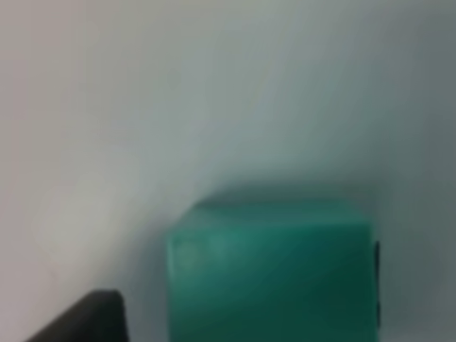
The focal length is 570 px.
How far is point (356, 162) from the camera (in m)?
0.14
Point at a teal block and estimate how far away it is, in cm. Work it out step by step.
Location: (273, 301)
Edge pixels: (168, 295), (377, 295)
Apparent size = 377 - 168 = 209 px
Physical size ≈ 3.9 cm
Depth = focal length × physical size / apparent size = 570 × 3.9 / 209 = 10.6 cm
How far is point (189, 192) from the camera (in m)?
0.14
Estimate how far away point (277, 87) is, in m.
0.14
